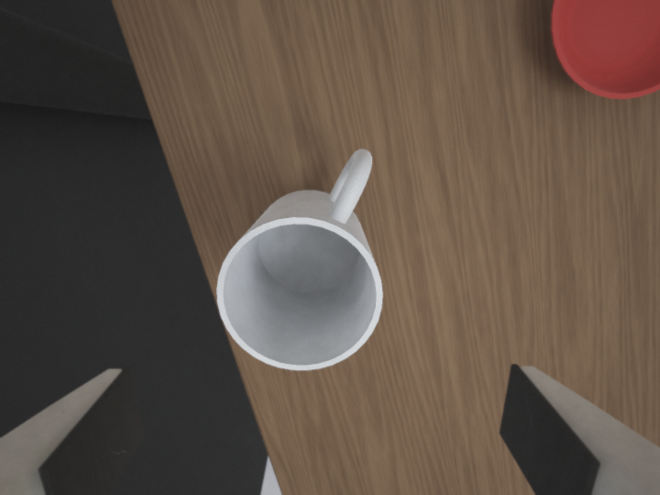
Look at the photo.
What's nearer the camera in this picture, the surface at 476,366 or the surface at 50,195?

the surface at 476,366

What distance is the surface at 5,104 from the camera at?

42.0 cm

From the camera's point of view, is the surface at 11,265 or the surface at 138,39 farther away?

the surface at 11,265

